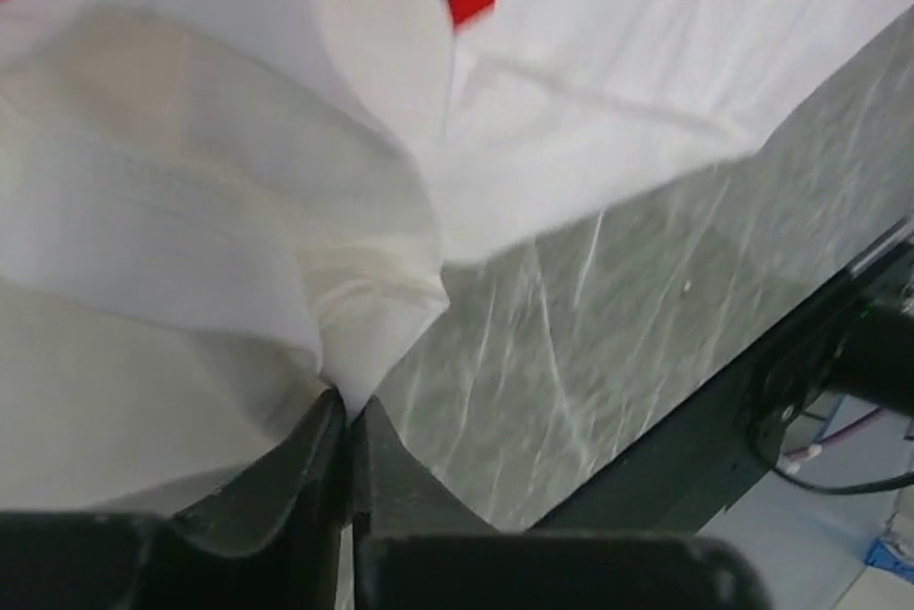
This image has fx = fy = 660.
How far is the white fabric at (224, 136) from the end of the gripper fingers? 6.5 cm
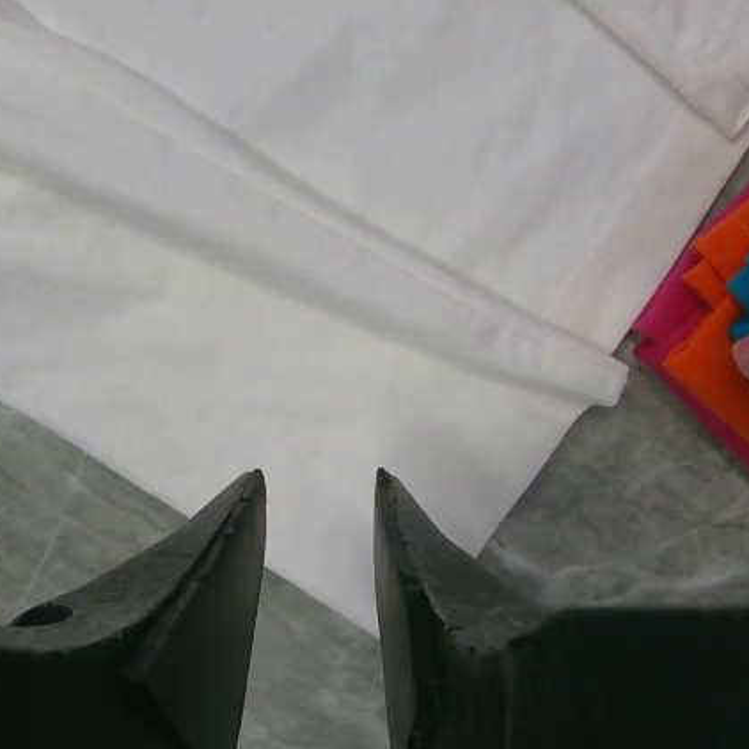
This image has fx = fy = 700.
How far is the white cloth at (311, 231) from the end of the gripper fingers? 9.5 cm
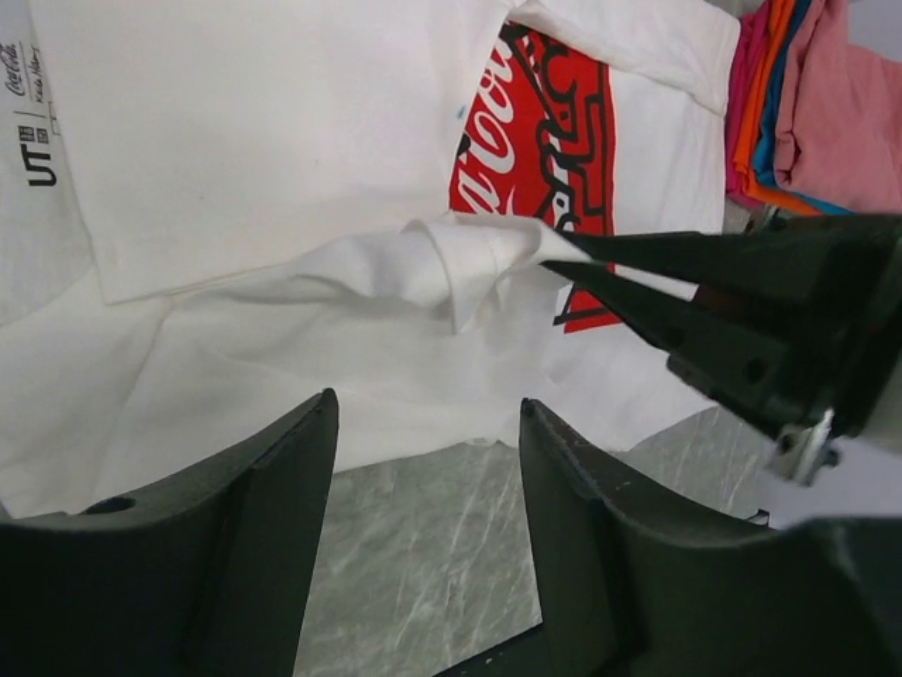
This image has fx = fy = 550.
How far is the white fabric at (243, 133) from the end of the gripper fingers? 16.8 cm
